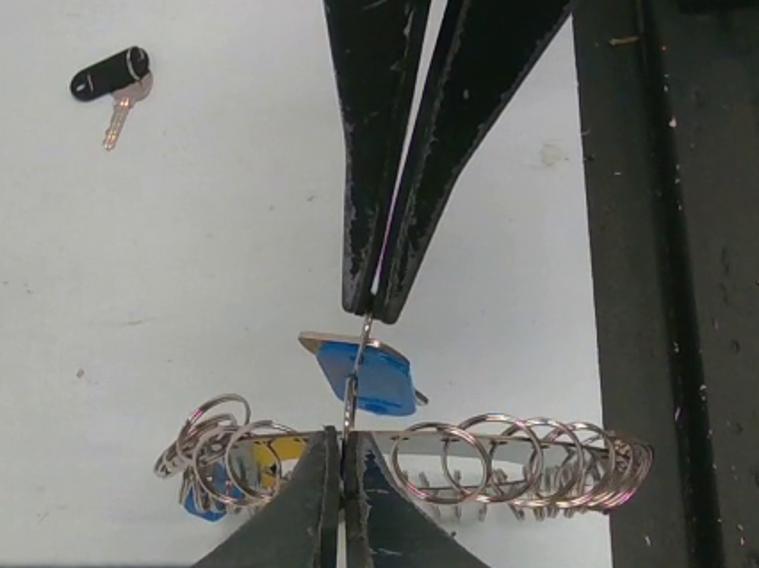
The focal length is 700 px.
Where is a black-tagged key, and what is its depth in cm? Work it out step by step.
Position in the image: (127, 66)
Endpoints: (71, 93), (148, 58)
Size in the image = sqrt((148 - 71)**2 + (93 - 58)**2) = 85 px
Physical size ~ 4.9 cm
Depth = focal length * physical size / size in the image = 700 * 4.9 / 85 = 40.4 cm
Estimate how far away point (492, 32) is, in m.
0.098
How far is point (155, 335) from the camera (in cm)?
34.5
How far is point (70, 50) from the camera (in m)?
0.408
